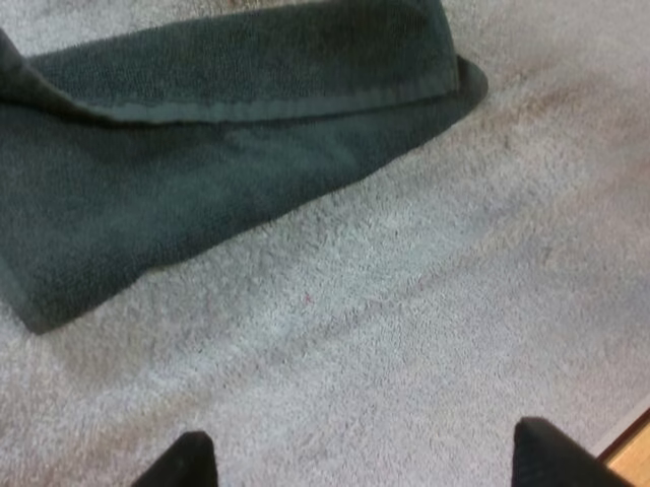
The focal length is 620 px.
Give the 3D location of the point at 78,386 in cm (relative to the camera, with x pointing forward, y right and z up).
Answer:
(26.3, -11.0, -5.5)

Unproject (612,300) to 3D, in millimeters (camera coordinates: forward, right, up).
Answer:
(387, 169, -28)

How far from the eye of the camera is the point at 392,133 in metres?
0.360

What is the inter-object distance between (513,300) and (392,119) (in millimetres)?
126

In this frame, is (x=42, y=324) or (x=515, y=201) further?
(x=515, y=201)

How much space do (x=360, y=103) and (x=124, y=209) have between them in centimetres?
14.3

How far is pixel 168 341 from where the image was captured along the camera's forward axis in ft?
0.925

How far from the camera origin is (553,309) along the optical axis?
367mm

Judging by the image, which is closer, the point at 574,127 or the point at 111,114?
the point at 111,114

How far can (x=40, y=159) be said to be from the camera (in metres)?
0.280

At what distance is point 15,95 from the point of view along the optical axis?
0.281 meters

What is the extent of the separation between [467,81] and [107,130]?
0.213m

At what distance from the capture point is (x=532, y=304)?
0.362m

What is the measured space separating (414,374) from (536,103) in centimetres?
19.7

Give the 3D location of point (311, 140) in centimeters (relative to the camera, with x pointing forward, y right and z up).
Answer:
(33.1, -1.6, 6.1)

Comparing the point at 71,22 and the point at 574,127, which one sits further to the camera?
the point at 574,127

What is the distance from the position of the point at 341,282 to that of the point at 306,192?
5.1 centimetres

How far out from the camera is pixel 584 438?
35.5cm

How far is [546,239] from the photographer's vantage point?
37.7cm

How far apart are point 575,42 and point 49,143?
34.0cm

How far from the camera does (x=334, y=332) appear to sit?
31.0 centimetres
